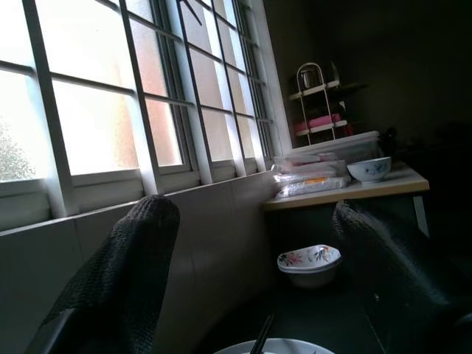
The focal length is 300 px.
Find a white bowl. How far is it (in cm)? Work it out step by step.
Location: (369, 171)
Edge pixels: (351, 174), (390, 168)
Size in pixels = √((390 - 351)² + (174 - 168)²) = 39 px
Actual size ≈ 10.1 cm
Distance = focal length × actual size / size in pixels = 300 × 10.1 / 39 = 77.7 cm
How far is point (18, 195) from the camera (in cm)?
38.2
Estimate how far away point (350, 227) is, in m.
0.089
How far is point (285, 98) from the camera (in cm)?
129.2
